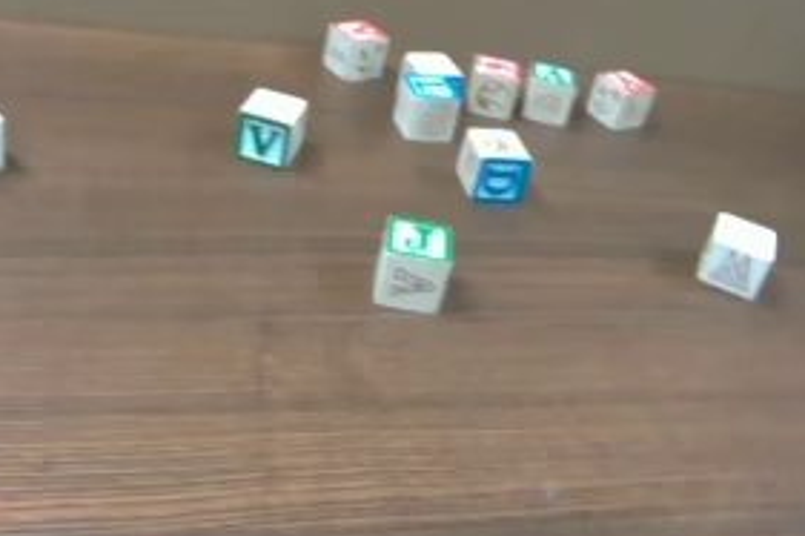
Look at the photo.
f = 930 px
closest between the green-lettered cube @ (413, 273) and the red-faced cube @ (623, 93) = green-lettered cube
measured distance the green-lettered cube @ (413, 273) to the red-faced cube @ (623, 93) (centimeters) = 26.4
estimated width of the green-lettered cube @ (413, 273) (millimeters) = 33
